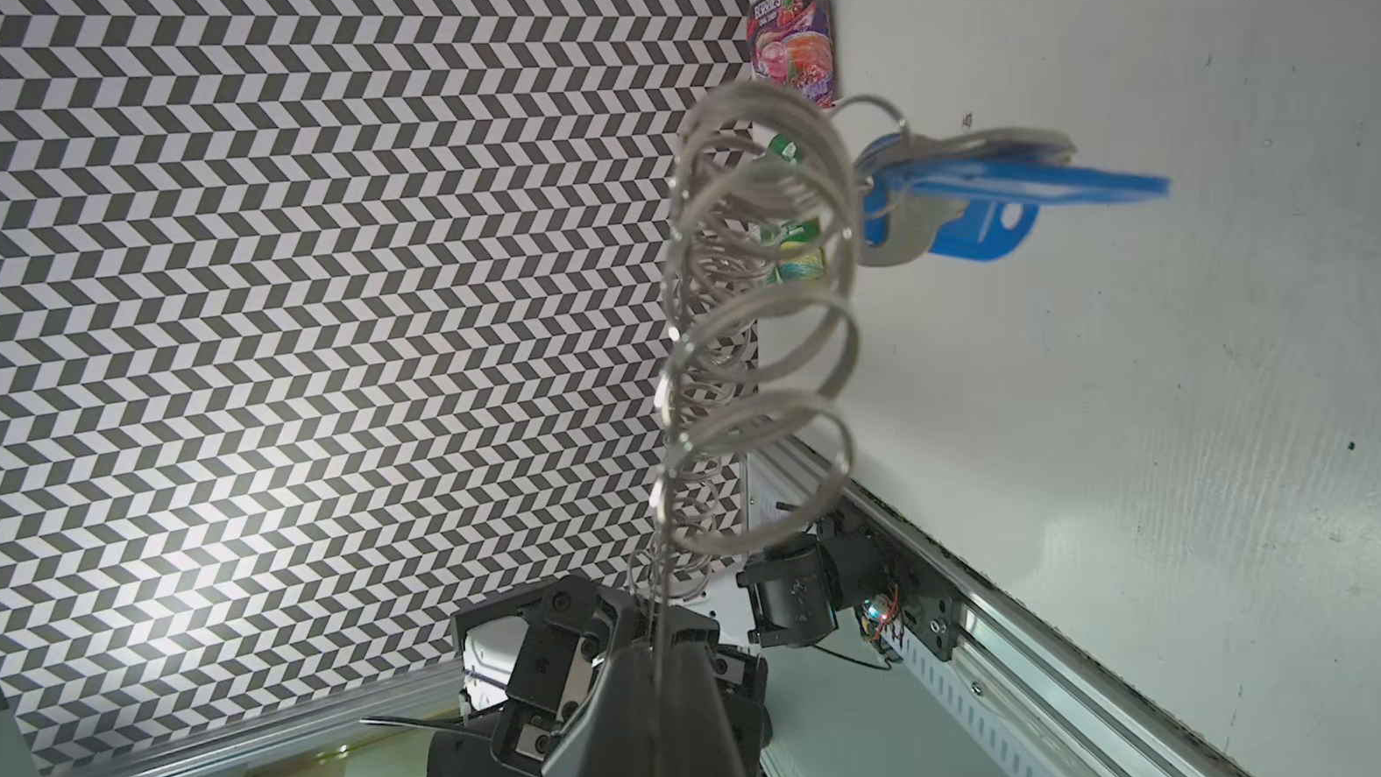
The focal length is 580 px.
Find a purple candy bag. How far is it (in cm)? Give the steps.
Position in the image: (790, 44)
Edge pixels: (750, 12), (827, 6)
Size in pixels = √((827 - 750)² + (12 - 6)²) = 77 px
Actual size ≈ 7.3 cm
Depth = focal length × actual size / size in pixels = 580 × 7.3 / 77 = 55.0 cm
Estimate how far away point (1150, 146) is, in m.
0.301
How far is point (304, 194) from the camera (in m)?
0.590
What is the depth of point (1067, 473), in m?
0.369
